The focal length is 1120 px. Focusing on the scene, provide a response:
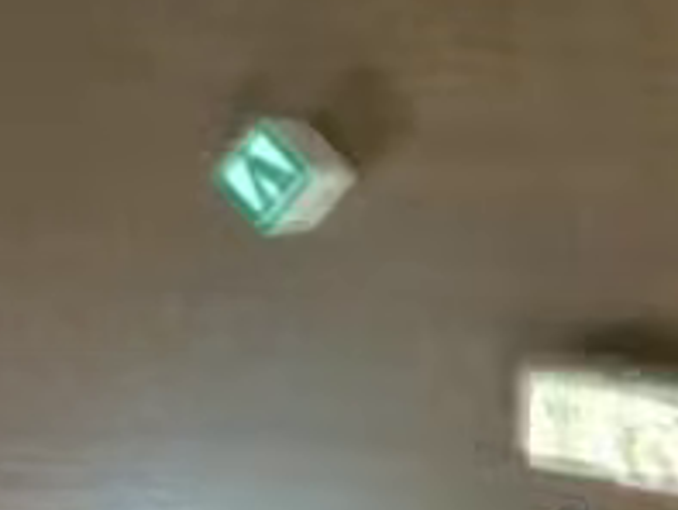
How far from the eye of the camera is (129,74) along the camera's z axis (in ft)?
1.60

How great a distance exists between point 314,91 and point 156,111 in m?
0.07

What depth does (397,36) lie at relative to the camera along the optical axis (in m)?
0.43

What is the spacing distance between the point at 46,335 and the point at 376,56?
0.19m

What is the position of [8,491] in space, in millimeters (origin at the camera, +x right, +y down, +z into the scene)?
(-134, 98, 532)

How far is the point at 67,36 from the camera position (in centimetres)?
50.2

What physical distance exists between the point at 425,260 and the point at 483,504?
0.305 feet

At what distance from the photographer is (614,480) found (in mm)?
395

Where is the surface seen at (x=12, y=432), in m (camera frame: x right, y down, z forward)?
(-0.132, 0.073, 0.529)

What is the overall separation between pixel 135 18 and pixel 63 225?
92mm

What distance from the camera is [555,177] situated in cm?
39.9

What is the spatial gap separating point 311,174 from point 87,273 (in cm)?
13.1

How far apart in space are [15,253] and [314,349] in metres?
0.15

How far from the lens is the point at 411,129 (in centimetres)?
42.6

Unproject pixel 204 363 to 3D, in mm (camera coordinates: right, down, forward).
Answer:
(-50, 42, 479)

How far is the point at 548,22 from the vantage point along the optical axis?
396mm

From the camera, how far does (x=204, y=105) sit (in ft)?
1.54

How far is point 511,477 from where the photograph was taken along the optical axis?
41.6cm
